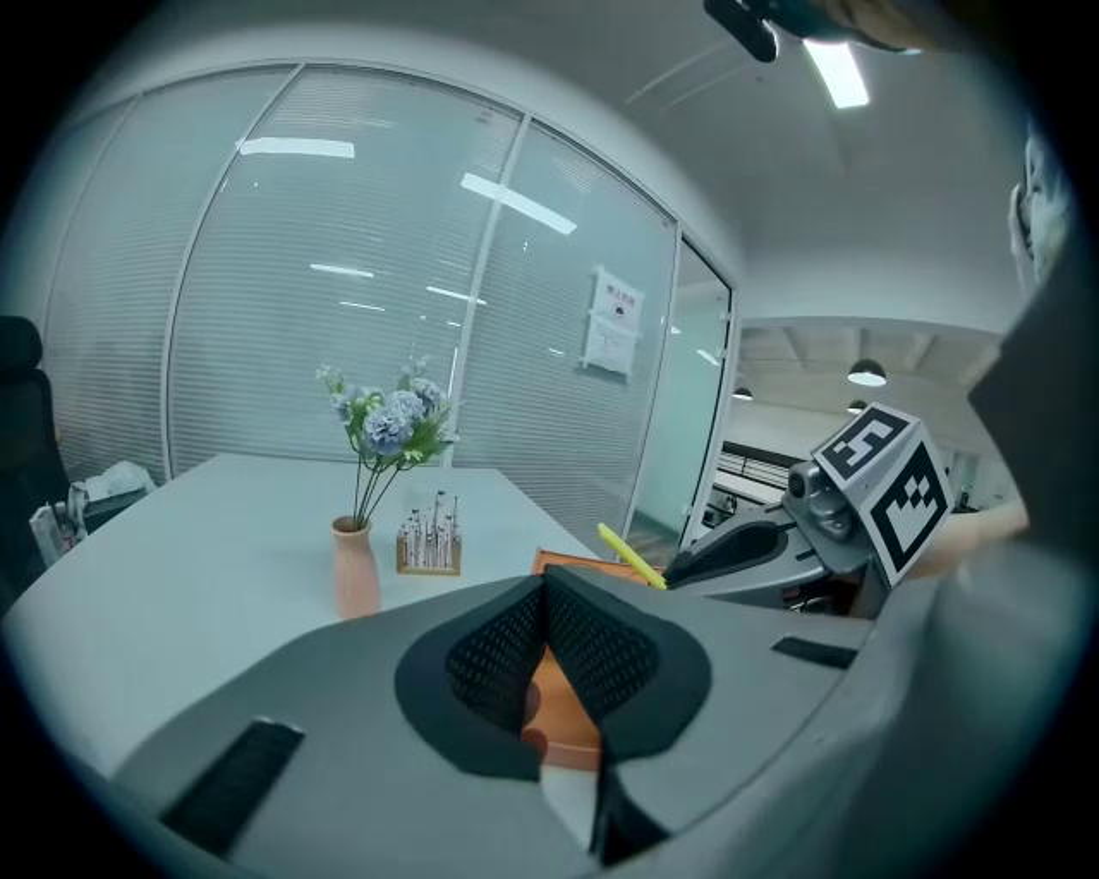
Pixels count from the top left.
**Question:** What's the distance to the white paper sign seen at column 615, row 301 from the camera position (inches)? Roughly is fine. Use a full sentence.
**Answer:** The image puts the white paper sign seen at column 615, row 301 at a depth of 47in.

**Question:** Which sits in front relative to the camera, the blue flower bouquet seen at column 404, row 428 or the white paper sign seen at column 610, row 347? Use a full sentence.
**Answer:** Between the blue flower bouquet seen at column 404, row 428 and the white paper sign seen at column 610, row 347, the one more in the foreground is the blue flower bouquet.

